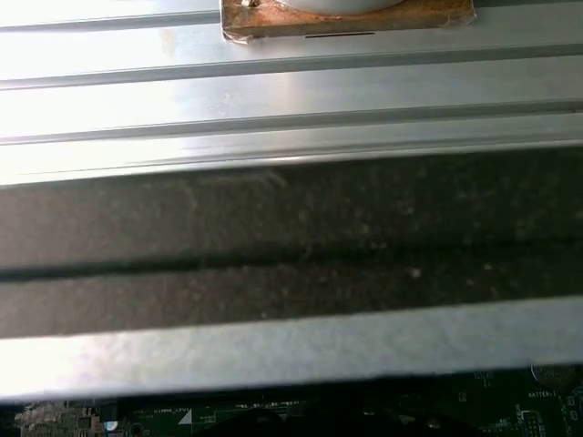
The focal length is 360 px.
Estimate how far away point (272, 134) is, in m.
0.21
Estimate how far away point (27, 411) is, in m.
0.16
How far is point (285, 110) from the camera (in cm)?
21.3
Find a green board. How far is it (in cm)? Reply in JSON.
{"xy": [510, 419], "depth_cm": 16.2}
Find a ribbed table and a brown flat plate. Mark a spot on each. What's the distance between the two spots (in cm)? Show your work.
Ribbed table: at (292, 91), depth ≈ 21.5 cm
Brown flat plate: at (264, 23), depth ≈ 21.4 cm
Offset across the image ≈ 4.4 cm
Depth offset = 21.5 - 21.4 = 0.1 cm
Total distance = √(offset across the image² + depth offset²) = √(4.4² + 0.1²) = 4.4 cm
